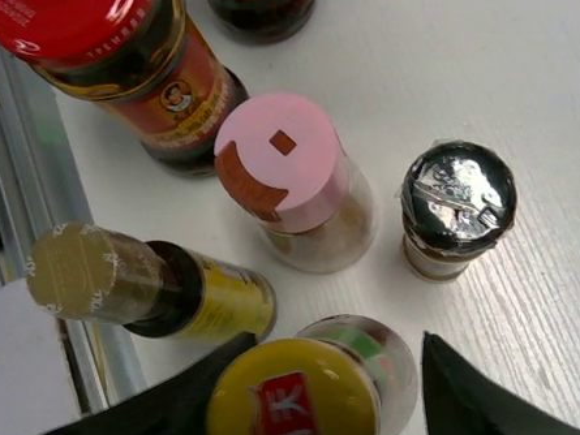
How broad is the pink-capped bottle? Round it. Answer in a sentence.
The physical width of the pink-capped bottle comes out to 0.04 metres.

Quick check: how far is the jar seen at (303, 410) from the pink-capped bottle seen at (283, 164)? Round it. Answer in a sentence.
Measured in 3D, the distance from the jar seen at (303, 410) to the pink-capped bottle seen at (283, 164) is 0.11 metres.

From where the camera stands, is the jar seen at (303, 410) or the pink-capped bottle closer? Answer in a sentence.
Between the jar seen at (303, 410) and the pink-capped bottle, the one closer to the camera is the jar.

